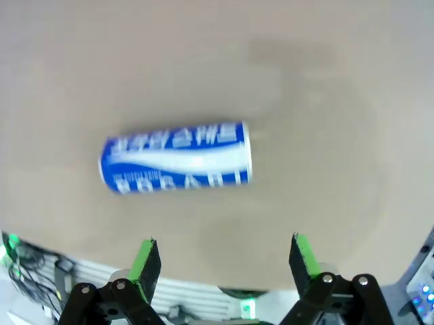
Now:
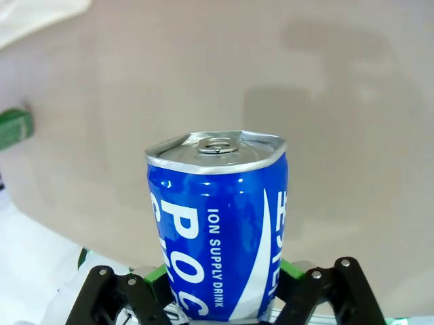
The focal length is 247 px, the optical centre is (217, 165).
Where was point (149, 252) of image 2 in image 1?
out of view
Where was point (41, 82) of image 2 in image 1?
out of view
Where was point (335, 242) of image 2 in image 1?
[62, 179]
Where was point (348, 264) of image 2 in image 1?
on the gripper
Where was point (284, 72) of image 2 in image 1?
[17, 64]
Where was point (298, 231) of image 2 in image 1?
[40, 171]
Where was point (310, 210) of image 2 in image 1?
[40, 153]
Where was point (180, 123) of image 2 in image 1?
out of view
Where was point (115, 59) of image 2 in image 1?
out of view
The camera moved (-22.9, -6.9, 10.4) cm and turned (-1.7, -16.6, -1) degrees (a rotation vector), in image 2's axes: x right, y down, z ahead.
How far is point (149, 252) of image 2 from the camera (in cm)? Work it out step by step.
In image 1: out of view, so can't triangulate
Depth by eye ≈ 31.4 cm
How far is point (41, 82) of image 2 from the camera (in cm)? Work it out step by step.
In image 1: out of view, so can't triangulate
Depth by eye ≈ 26.1 cm
